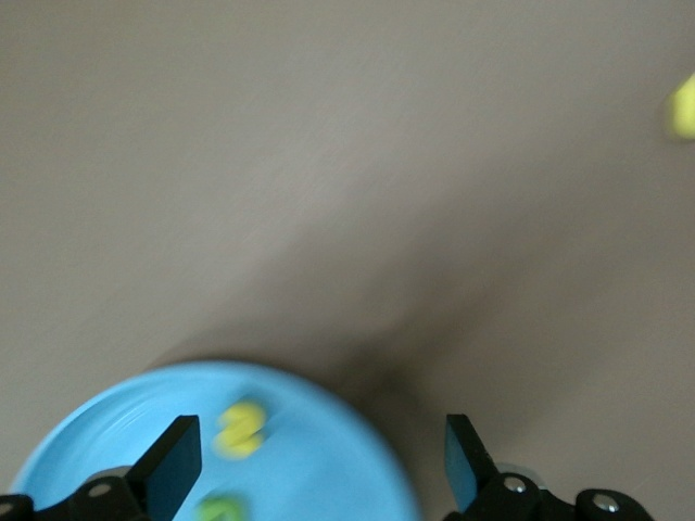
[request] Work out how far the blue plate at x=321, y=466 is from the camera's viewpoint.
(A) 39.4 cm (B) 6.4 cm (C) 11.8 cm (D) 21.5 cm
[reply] (D) 21.5 cm
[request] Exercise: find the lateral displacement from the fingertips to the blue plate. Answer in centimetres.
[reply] Left: 0.5 cm
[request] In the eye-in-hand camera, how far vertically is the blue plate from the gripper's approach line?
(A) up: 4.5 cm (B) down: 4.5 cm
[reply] (B) down: 4.5 cm
